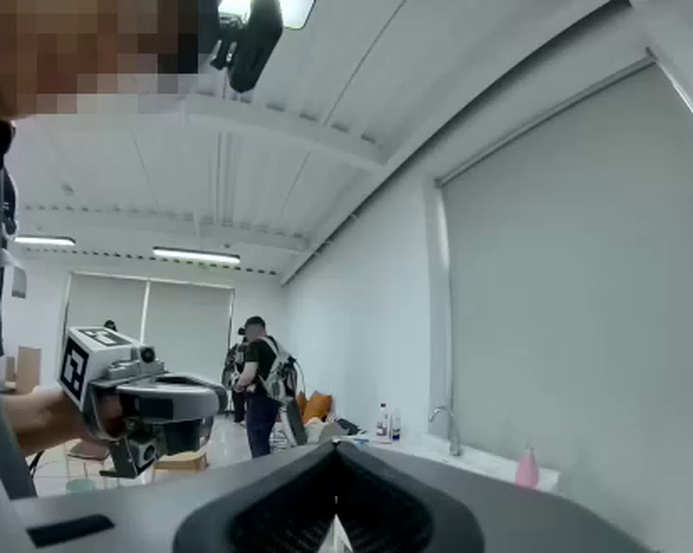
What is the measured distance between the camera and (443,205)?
1.732m

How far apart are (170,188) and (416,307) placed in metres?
2.508

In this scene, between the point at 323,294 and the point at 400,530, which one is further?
the point at 323,294

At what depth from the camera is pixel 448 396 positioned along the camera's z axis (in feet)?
4.486

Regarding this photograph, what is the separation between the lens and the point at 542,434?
0.851 m

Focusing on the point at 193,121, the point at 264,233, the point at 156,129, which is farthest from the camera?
the point at 264,233

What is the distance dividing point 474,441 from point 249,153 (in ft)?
8.387

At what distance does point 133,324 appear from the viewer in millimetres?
3363

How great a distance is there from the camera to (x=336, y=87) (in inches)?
56.72

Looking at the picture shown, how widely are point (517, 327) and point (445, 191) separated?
3.518 ft

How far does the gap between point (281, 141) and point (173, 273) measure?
3403mm

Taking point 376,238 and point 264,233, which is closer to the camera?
point 376,238

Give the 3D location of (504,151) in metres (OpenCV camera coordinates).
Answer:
(0.932, -0.771, 1.332)

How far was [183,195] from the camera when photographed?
2.317 metres

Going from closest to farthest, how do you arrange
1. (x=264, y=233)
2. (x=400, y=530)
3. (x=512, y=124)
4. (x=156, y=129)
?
1. (x=400, y=530)
2. (x=512, y=124)
3. (x=156, y=129)
4. (x=264, y=233)

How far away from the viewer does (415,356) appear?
1491 mm

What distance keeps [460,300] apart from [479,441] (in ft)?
2.736

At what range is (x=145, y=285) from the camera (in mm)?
3588

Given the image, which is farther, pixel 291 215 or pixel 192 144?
pixel 291 215

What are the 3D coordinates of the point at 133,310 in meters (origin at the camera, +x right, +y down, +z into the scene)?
(-3.517, 0.463, 3.414)

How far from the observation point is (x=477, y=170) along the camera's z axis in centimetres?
150.6

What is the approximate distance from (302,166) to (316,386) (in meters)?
2.330

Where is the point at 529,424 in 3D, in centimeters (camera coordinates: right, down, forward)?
(88.4, 67.9, 92.4)
